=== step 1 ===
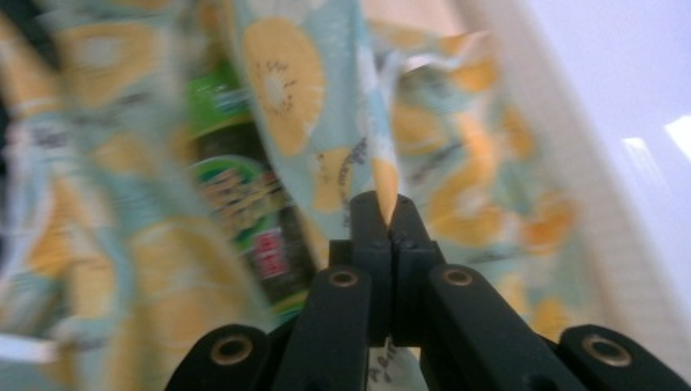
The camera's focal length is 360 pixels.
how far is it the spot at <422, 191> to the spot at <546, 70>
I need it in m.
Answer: 0.106 m
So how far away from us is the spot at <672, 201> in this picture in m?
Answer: 0.185 m
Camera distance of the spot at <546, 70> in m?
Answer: 0.203 m
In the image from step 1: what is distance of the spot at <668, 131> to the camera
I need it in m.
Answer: 0.195 m
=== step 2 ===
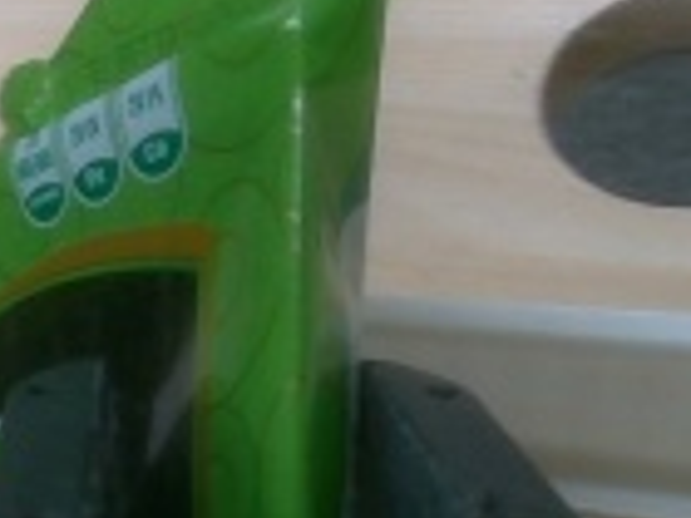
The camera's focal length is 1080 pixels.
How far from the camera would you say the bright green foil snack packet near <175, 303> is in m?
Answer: 0.094 m
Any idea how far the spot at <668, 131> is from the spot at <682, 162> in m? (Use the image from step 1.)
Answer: 0.018 m
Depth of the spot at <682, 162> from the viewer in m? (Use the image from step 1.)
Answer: 0.190 m
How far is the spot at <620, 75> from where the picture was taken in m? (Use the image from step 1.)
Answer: 0.203 m
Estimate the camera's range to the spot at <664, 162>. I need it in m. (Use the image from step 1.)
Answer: 0.190 m
